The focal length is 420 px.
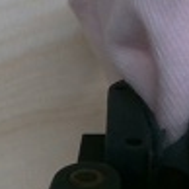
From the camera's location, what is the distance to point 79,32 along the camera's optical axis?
16.2 cm

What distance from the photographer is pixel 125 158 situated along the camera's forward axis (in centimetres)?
8.1

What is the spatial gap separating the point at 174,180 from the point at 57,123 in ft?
0.262

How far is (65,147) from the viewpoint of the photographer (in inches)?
6.43

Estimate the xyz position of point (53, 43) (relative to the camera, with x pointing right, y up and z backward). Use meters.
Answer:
(-0.015, 0.019, -0.162)

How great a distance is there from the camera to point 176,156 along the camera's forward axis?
0.091 meters

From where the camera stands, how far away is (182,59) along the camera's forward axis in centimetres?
9.2

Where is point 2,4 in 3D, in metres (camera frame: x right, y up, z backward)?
(-0.034, 0.034, -0.161)

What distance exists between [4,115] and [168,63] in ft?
0.287

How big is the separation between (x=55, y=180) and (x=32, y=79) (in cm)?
9.2

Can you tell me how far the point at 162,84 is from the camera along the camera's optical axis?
0.308ft

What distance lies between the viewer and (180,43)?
3.59 inches

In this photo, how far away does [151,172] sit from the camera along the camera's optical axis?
0.273 ft

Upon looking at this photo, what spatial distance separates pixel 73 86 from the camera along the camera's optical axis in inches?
6.41

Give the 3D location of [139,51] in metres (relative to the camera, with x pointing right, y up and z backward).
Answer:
(0.010, 0.010, -0.097)
